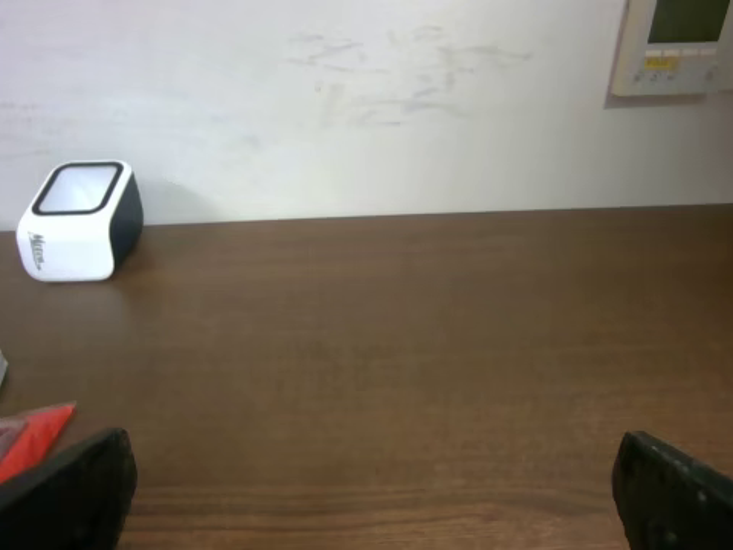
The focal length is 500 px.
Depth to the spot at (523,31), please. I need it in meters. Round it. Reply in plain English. Its depth is about 0.55 m.
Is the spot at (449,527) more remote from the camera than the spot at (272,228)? No
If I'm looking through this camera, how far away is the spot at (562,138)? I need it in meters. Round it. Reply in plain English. 0.61 m or so.
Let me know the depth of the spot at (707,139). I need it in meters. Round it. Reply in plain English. About 0.62 m from the camera.
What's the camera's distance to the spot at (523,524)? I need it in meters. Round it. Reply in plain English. I'd estimate 0.26 m.
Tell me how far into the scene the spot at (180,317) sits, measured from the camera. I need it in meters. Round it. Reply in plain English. The spot at (180,317) sits about 0.45 m away.
